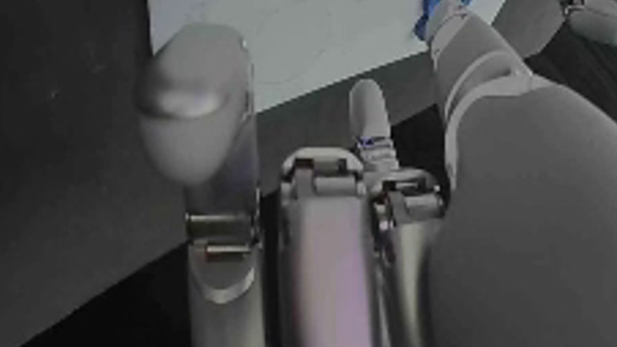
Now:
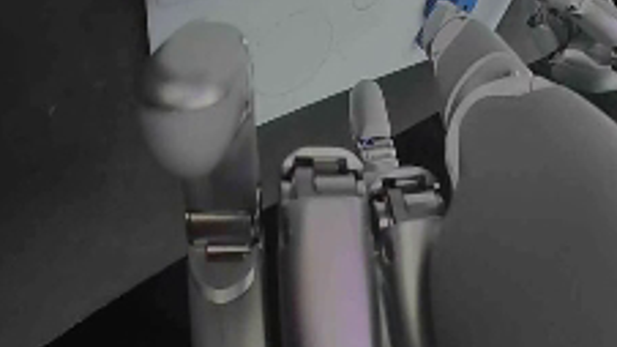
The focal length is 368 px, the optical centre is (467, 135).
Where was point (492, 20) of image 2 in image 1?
[490, 14]
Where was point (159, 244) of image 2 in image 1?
[158, 230]
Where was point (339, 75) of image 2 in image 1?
[339, 63]
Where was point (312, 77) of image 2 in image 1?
[311, 66]
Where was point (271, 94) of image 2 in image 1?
[271, 81]
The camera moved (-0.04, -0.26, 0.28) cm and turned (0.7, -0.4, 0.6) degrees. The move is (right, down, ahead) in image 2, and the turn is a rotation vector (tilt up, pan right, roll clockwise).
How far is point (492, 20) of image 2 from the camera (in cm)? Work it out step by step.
Same point in image 1: (490, 14)
Lens distortion: too large to triangulate
Depth ~ 44.5 cm
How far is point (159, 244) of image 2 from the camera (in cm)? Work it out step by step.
Same point in image 1: (158, 230)
Lens distortion: too large to triangulate
Depth ~ 22.8 cm
